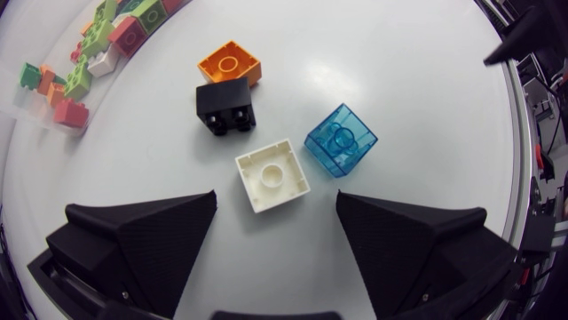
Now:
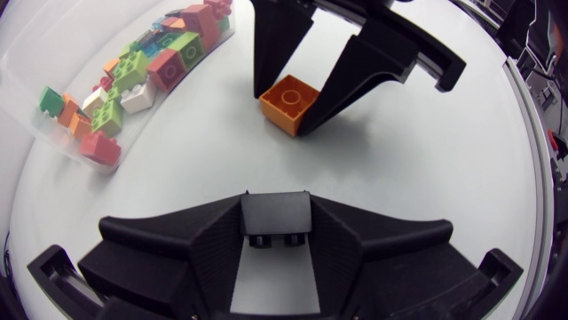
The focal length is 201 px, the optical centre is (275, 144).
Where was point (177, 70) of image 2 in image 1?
[137, 36]
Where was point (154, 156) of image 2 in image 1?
[114, 118]
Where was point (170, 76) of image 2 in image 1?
[130, 43]
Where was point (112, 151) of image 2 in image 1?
[81, 115]
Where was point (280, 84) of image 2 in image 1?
[220, 51]
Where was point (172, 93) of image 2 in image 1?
[133, 58]
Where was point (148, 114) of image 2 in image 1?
[112, 77]
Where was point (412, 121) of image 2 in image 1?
[365, 98]
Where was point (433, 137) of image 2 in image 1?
[387, 119]
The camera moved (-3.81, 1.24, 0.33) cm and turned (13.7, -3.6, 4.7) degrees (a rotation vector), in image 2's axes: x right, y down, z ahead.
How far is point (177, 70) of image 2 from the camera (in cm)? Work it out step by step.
In image 1: (137, 36)
Lens distortion: too large to triangulate
Estimated depth: about 17.4 cm
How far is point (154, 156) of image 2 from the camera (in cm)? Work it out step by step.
In image 1: (114, 118)
Lens distortion: too large to triangulate
Estimated depth: about 14.5 cm
